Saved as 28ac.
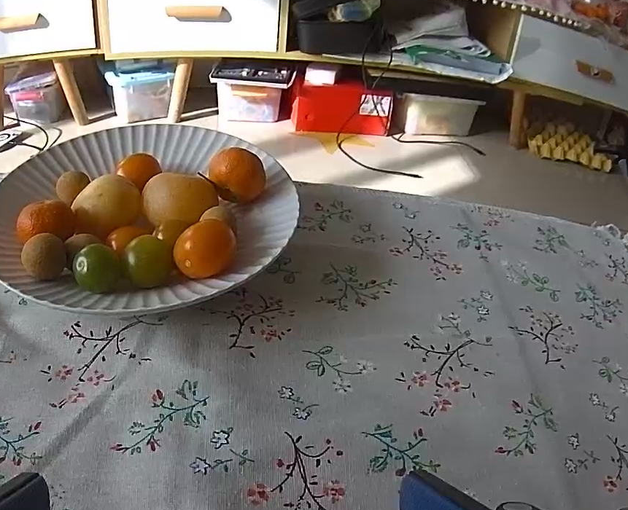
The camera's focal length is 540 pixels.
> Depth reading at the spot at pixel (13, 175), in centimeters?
The camera sees the spot at pixel (13, 175) at a depth of 34.3 centimetres.
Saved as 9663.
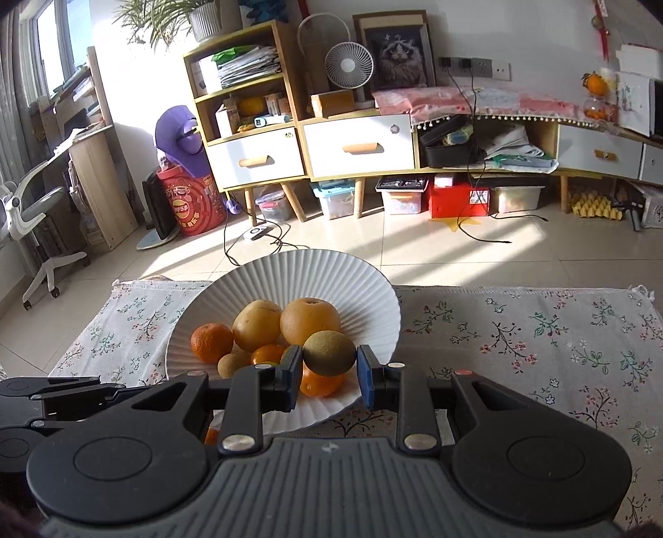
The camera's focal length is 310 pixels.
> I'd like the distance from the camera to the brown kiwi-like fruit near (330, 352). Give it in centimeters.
From where the picture was taken, the brown kiwi-like fruit near (330, 352) is about 13.6 centimetres away.
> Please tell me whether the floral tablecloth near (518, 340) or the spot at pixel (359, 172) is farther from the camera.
Checking the floral tablecloth near (518, 340) against the spot at pixel (359, 172), the farther from the camera turns out to be the spot at pixel (359, 172).
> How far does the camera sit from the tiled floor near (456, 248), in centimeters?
The camera depth at the tiled floor near (456, 248) is 91.0 centimetres.
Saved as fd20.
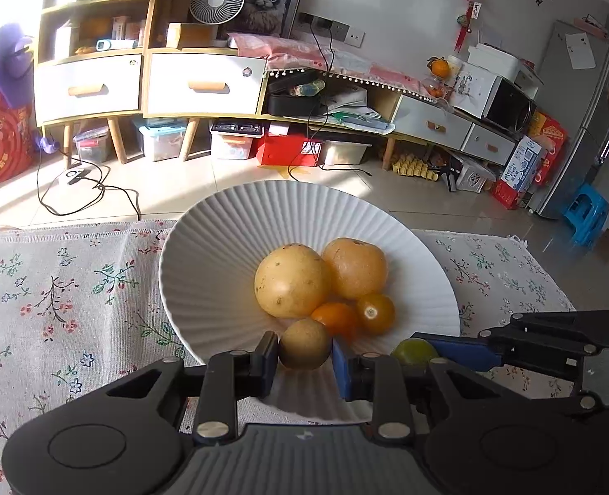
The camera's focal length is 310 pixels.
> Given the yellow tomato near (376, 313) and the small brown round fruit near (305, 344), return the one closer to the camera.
For the yellow tomato near (376, 313) versus the small brown round fruit near (305, 344), closer to the camera is the small brown round fruit.
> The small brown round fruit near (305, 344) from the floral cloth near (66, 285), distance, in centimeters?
Between the small brown round fruit near (305, 344) and the floral cloth near (66, 285), the distance is 17.7 centimetres.
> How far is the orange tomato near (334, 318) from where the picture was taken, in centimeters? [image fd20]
Along the camera's viewing axis, the orange tomato near (334, 318) is 17.6 centimetres out.
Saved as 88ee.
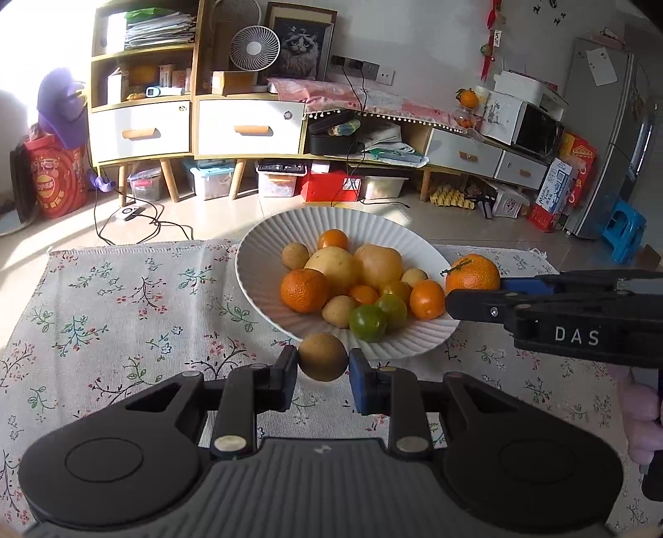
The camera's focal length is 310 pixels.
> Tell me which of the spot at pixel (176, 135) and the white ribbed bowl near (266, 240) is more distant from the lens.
Between the spot at pixel (176, 135) and the white ribbed bowl near (266, 240), the greater distance from the camera belongs to the spot at pixel (176, 135).
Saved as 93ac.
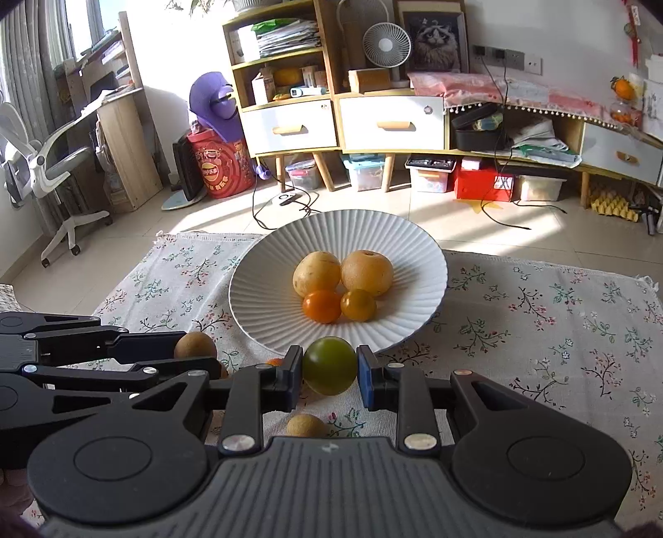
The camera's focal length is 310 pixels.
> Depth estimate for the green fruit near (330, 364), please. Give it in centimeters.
The green fruit near (330, 364) appears at a camera distance of 12.8 centimetres.
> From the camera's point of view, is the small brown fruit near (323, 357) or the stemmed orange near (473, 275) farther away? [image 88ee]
Seen from the camera, of the stemmed orange near (473, 275) and the small brown fruit near (323, 357) the further one is the stemmed orange.
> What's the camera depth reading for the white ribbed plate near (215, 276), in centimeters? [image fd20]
The range from the camera to the white ribbed plate near (215, 276) is 19.5 centimetres.
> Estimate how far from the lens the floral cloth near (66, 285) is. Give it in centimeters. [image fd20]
From where the picture was taken, the floral cloth near (66, 285) is about 17.2 centimetres away.
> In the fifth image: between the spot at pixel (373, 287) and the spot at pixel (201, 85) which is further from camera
Comparing how far the spot at pixel (373, 287) and the spot at pixel (201, 85) are from the camera, the farther is the spot at pixel (201, 85).
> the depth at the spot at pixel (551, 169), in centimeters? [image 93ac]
The spot at pixel (551, 169) is at a depth of 87.3 centimetres.
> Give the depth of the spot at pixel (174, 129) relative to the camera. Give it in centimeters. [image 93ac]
The camera depth at the spot at pixel (174, 129) is 145.2 centimetres.
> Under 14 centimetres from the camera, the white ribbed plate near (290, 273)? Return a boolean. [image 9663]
false
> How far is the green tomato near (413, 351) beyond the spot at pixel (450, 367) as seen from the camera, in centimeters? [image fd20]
The range offset of the green tomato near (413, 351) beyond the spot at pixel (450, 367) is 5.7 centimetres.
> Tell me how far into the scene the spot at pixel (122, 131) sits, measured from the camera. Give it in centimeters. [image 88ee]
The z-distance from the camera to the spot at pixel (122, 131) is 77.0 centimetres.
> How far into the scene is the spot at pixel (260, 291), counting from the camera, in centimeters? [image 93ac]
The estimated depth of the spot at pixel (260, 291) from the camera is 30.4 centimetres.
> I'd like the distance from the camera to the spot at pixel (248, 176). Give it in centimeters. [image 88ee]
The camera sees the spot at pixel (248, 176) at a depth of 113.0 centimetres.
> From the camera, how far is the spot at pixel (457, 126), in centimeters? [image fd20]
Along the camera's viewing axis, the spot at pixel (457, 126) is 123.1 centimetres out.
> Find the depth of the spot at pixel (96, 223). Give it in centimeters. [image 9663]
The spot at pixel (96, 223) has a depth from the camera of 138.4 centimetres.
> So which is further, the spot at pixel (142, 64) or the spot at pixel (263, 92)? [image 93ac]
For the spot at pixel (142, 64) versus the spot at pixel (263, 92), the deeper object is the spot at pixel (142, 64).
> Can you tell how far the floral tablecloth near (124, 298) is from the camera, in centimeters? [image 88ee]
Measured from the camera, the floral tablecloth near (124, 298) is 23.8 centimetres away.
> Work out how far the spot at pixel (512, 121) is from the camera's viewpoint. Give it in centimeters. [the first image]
From the lens, the spot at pixel (512, 121) is about 133.3 centimetres away.
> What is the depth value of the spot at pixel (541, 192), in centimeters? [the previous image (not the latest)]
The distance from the camera to the spot at pixel (541, 192) is 145.0 centimetres.
